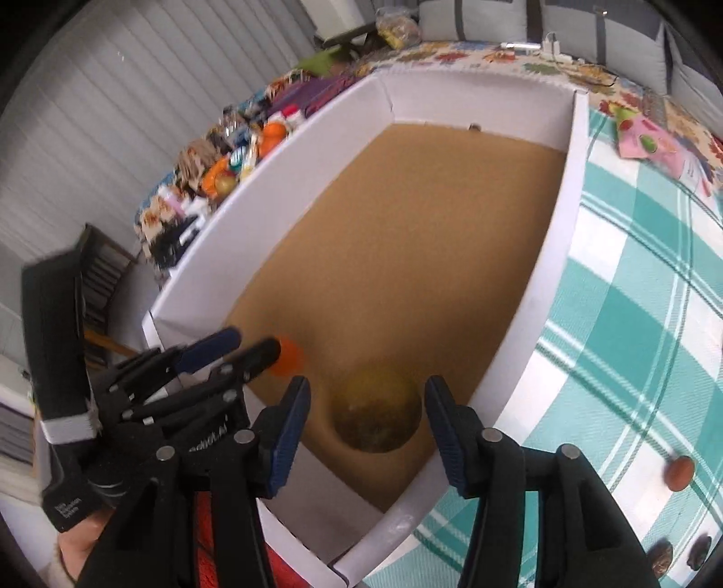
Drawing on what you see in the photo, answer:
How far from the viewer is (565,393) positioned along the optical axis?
170 millimetres

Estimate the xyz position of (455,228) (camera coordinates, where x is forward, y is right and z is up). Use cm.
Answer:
(25.8, 9.0, 8.2)

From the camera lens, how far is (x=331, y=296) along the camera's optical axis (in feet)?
0.906

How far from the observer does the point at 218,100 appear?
1734 millimetres

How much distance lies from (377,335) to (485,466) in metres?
0.179

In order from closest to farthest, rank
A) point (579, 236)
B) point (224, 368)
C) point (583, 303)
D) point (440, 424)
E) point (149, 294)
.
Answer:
point (440, 424), point (224, 368), point (583, 303), point (579, 236), point (149, 294)

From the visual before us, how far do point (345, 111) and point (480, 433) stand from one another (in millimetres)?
372

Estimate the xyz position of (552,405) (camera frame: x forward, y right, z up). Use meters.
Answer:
(0.171, 0.145, -0.073)

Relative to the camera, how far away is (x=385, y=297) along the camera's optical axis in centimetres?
25.4

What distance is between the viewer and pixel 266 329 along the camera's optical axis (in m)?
0.290

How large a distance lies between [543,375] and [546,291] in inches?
4.17

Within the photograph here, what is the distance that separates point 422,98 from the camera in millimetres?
297

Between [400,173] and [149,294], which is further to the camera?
[149,294]

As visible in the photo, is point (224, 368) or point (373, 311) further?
point (373, 311)

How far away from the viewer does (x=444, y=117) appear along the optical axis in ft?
1.010

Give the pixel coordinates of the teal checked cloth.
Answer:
[633,294]

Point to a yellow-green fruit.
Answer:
(377,409)

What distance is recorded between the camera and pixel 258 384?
263 millimetres

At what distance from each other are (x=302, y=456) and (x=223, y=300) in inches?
8.00
